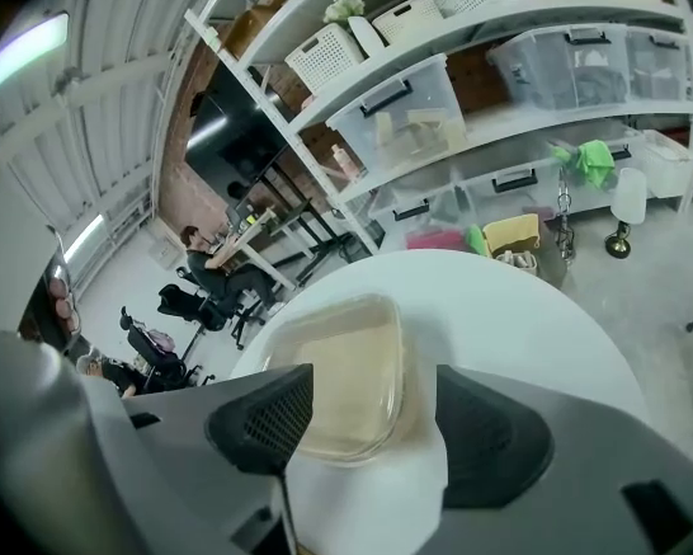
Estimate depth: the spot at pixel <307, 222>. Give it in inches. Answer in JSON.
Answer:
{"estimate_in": 82.1}
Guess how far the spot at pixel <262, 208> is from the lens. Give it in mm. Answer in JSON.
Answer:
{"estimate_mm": 2146}
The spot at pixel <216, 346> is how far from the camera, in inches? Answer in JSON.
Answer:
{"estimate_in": 99.9}
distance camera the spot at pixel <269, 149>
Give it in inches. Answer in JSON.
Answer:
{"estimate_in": 42.8}
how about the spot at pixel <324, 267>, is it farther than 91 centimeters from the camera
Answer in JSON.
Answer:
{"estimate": true}
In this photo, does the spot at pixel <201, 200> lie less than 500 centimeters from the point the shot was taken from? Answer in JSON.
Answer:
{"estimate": true}
